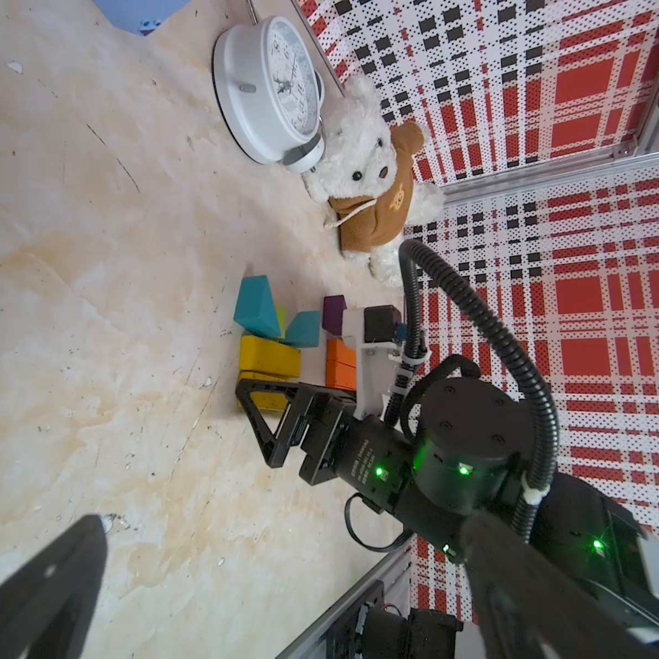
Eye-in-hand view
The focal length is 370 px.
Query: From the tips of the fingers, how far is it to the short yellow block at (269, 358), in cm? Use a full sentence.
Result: Measured at the fingertips, my distance to the short yellow block at (269, 358) is 26.9 cm.
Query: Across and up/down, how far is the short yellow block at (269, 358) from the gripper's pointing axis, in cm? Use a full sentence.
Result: The sideways and vertical offset from the gripper's axis to the short yellow block at (269, 358) is 1.3 cm left and 10.2 cm down.
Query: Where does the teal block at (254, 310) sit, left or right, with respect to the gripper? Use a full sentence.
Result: From the hand's current position, the teal block at (254, 310) is to the left.
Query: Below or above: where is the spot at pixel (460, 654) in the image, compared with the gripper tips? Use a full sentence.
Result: The spot at pixel (460, 654) appears below the gripper tips in the image.
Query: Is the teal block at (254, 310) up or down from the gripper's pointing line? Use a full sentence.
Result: For pointing at the teal block at (254, 310), the required vertical shift in the gripper's frame is down.
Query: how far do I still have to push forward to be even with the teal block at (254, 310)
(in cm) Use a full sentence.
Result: For the fingertips to be even with the teal block at (254, 310), the arm must advance 24.2 cm.
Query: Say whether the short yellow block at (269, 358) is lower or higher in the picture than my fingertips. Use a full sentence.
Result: In the picture, the short yellow block at (269, 358) appears higher than the fingertips.
